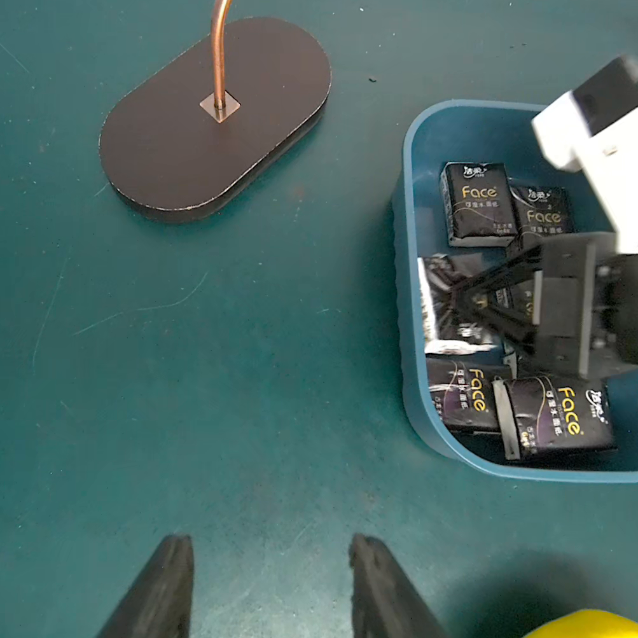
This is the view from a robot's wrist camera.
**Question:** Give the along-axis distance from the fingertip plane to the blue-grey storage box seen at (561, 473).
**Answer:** Looks like 11.0 centimeters.

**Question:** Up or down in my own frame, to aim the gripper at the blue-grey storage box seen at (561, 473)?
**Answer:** Go down.

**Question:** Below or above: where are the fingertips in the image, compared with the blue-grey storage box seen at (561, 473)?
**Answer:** The fingertips appear below the blue-grey storage box seen at (561, 473) in the image.

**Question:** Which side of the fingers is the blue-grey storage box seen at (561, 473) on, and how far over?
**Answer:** From here, 15.7 centimeters right.

